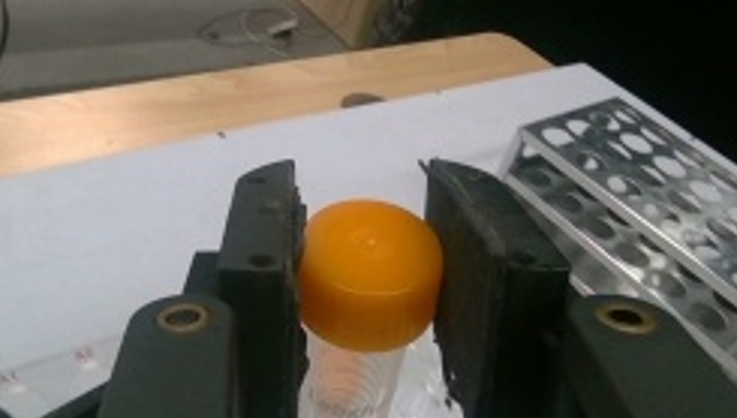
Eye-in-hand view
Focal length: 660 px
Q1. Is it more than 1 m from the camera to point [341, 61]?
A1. Nope.

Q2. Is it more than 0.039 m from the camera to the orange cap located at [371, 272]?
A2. Yep.

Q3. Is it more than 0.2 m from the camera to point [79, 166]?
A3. Yep.

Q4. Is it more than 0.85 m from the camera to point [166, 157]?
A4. Nope.

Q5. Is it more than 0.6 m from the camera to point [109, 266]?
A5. Nope.

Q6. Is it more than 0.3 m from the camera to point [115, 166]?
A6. Yep.

